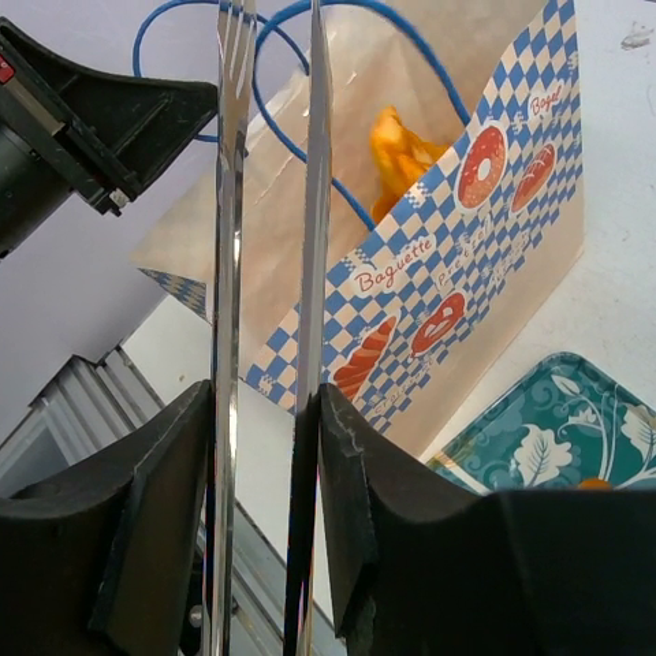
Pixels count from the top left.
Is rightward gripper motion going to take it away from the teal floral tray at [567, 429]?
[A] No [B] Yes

[A]

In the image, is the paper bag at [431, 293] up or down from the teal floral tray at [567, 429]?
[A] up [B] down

[A]

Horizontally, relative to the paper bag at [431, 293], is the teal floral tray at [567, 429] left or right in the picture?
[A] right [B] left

[A]

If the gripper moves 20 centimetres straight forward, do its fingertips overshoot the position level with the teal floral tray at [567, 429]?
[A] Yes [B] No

[A]

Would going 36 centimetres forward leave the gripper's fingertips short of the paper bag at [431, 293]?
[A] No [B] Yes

[A]

